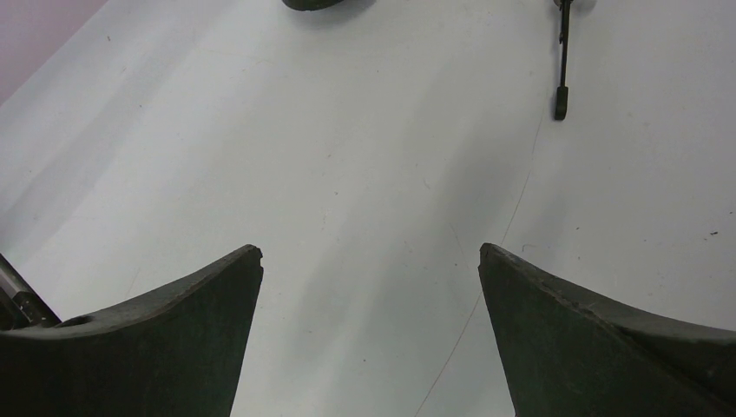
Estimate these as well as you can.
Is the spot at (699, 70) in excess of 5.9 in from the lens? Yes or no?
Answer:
yes
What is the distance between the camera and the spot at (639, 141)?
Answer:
9.9 in
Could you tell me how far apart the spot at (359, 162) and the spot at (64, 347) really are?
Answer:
10.3 in
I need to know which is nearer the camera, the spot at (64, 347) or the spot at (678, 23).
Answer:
the spot at (64, 347)
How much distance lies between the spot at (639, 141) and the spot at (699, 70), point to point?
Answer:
2.9 in
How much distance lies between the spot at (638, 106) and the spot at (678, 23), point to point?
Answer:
3.3 in
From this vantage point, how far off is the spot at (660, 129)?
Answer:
9.9 in
